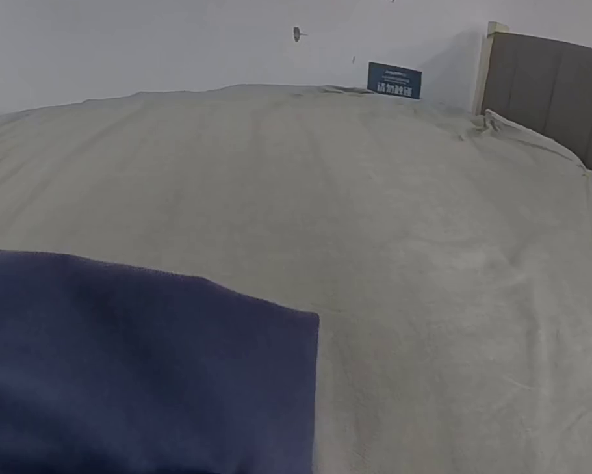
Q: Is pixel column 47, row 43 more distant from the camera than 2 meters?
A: no
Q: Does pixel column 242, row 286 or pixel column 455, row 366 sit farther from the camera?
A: pixel column 242, row 286
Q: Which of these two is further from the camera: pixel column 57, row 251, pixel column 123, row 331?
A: pixel column 57, row 251
